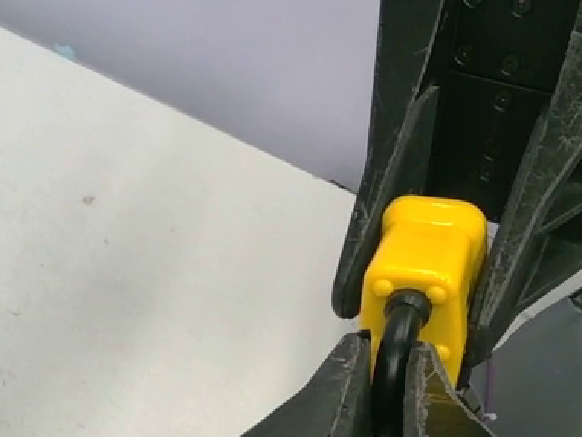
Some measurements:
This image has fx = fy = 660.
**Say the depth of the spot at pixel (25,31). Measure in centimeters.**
88.7 centimeters

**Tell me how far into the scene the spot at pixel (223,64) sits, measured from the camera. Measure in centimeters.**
84.4 centimeters

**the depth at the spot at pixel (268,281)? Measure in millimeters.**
720 millimeters

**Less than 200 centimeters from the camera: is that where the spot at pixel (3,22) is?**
Yes

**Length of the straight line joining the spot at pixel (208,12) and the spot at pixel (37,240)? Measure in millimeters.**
324 millimeters

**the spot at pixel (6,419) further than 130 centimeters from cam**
No

